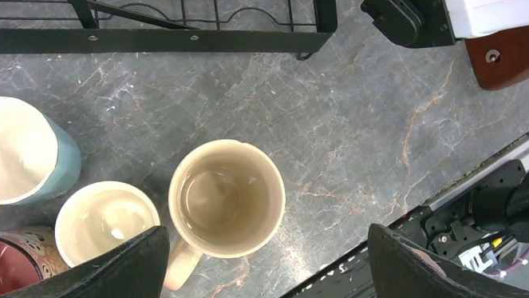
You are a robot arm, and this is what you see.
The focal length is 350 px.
Leave the rightmost of the two items and take the other. Which one gets taken, the light blue cup near (3, 156) or the beige cup near (226, 188)?
the light blue cup
After spinning the image half a turn, is the light blue cup near (3, 156) on the left-hand side?
no
